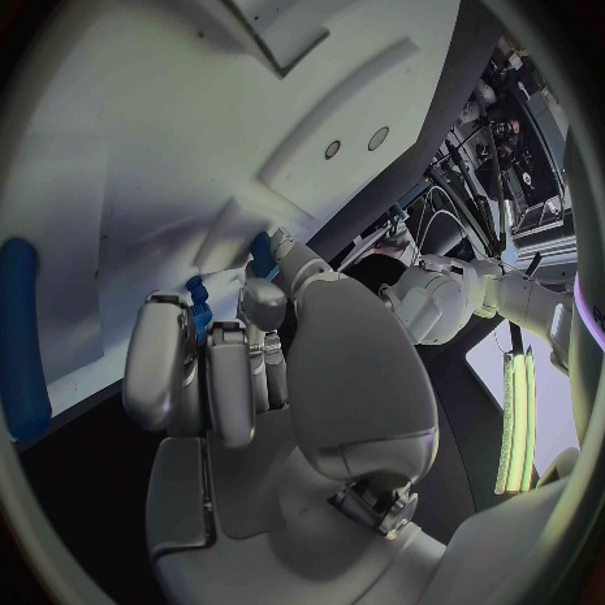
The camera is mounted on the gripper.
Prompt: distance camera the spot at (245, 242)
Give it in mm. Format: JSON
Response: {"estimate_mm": 121}

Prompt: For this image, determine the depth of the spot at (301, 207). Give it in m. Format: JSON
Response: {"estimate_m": 0.135}

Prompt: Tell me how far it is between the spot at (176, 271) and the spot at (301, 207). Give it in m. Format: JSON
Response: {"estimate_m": 0.101}

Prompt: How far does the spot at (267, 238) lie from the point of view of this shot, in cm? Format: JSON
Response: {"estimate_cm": 12.4}

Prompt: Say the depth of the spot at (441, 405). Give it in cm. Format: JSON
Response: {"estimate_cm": 149.7}

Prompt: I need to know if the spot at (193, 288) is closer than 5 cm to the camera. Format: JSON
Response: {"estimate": false}

